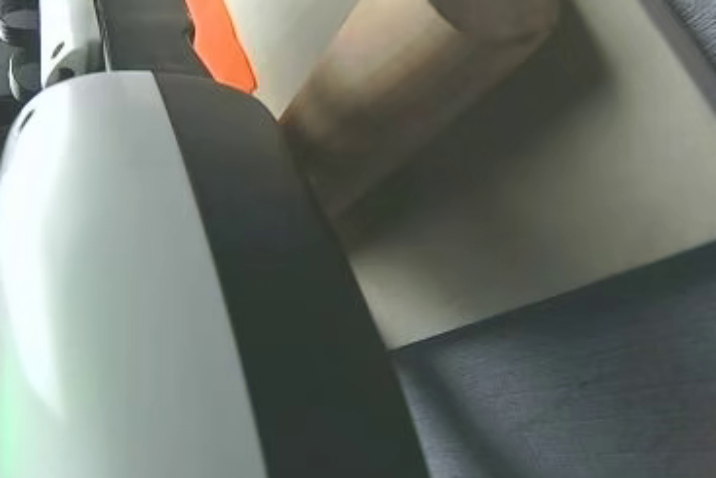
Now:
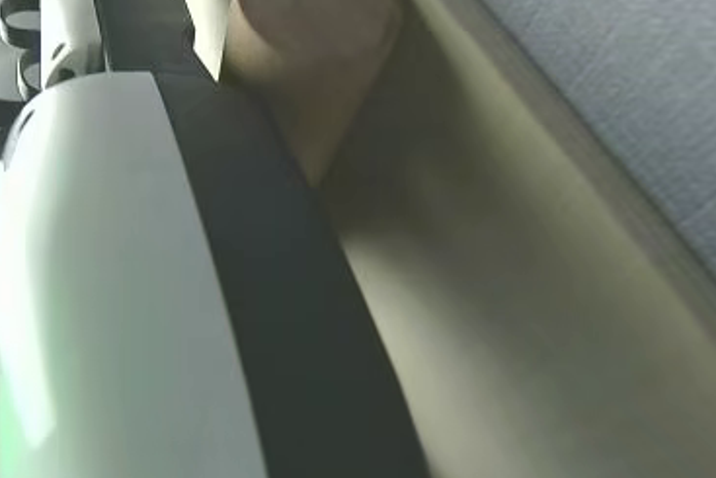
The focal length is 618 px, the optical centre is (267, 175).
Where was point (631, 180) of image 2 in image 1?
out of view
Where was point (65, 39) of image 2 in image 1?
on the gripper
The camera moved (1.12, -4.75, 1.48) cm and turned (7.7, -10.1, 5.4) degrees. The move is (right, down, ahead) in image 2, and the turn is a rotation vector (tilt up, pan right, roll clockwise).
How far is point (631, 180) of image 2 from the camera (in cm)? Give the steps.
Match in image 1: out of view, so can't triangulate
Estimated depth ≈ 7.9 cm
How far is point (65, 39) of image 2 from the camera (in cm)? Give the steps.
Match in image 1: it moves with the camera, so can't triangulate
Estimated depth ≈ 9.9 cm
